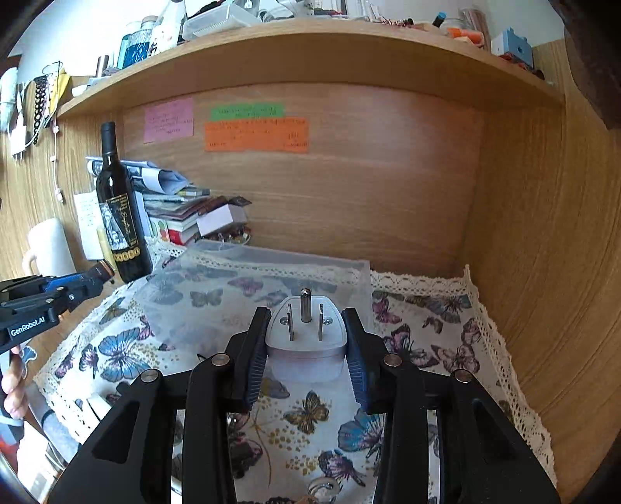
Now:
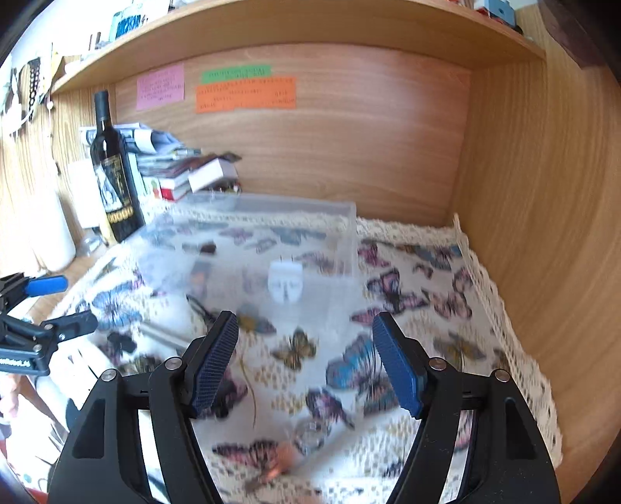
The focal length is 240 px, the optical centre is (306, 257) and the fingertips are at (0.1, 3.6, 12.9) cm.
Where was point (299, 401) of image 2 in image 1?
[312, 462]
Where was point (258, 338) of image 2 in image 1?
[271, 403]
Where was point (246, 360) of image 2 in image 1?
[260, 423]
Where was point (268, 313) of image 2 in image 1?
[281, 376]
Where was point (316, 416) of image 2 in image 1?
[328, 475]
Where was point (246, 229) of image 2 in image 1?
[256, 279]
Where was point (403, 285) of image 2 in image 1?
[413, 342]
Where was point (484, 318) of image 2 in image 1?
[491, 370]
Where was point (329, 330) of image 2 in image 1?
[341, 393]
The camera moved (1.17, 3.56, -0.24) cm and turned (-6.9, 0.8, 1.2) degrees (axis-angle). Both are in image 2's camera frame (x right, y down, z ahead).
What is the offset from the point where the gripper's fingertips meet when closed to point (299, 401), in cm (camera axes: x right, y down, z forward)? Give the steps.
Same point in image 1: (312, 462)
Lens distortion: too large to triangulate
Depth ≈ 16.2 cm
Right of the camera ≈ -0.5 cm
Down from the camera ≈ 11.2 cm
From the fingertips = (right, down, depth) − fingertips = (-0.5, 11.2, 16.2) − (0.1, 3.6, 12.9) = (-0.6, 7.6, 3.3) cm
If I closed now, would that point be between the fingertips? no
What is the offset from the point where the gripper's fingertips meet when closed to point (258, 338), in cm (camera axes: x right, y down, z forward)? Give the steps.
Same point in image 1: (271, 403)
Lens distortion: too large to triangulate
Depth ≈ 20.8 cm
Right of the camera ≈ -4.4 cm
Down from the camera ≈ 7.5 cm
From the fingertips = (right, down, depth) − fingertips = (-4.4, 7.5, 20.8) − (0.1, 3.6, 12.9) = (-4.5, 3.9, 7.9) cm
If I closed now, would that point be between the fingertips? no
